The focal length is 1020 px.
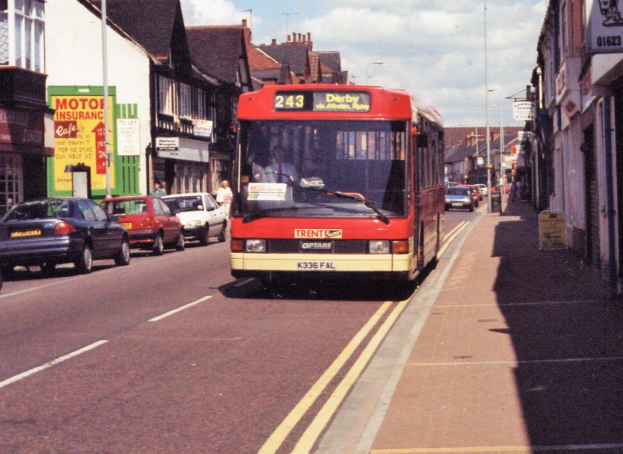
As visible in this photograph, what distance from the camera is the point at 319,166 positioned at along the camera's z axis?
1495 centimetres

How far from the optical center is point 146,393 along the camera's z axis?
8.60m

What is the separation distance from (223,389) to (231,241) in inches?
257

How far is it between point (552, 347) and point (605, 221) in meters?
6.28

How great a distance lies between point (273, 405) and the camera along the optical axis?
26.6 feet

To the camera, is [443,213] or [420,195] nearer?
[420,195]

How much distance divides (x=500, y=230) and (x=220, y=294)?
20.0 metres

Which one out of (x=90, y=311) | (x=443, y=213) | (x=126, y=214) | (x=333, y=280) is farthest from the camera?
(x=126, y=214)

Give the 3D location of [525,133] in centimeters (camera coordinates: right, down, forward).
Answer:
(1447, -630, 6857)

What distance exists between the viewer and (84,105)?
135 ft

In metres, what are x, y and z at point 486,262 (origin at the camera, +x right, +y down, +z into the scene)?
(3.74, 0.76, 21.70)

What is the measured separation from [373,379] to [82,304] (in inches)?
289

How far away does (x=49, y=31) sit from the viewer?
140 ft

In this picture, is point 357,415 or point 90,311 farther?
point 90,311

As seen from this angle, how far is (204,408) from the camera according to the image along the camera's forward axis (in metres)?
8.00

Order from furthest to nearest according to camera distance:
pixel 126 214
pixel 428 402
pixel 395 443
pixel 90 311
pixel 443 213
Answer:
pixel 126 214 > pixel 443 213 > pixel 90 311 > pixel 428 402 > pixel 395 443

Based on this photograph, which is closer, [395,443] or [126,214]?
[395,443]

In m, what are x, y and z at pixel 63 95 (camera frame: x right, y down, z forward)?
(-10.06, -5.34, 41.48)

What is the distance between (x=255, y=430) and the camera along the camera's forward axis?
23.8 ft

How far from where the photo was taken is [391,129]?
15084mm

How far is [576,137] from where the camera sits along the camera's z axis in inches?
910

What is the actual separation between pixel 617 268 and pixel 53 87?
3261cm

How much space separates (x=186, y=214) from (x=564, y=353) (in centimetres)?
2169
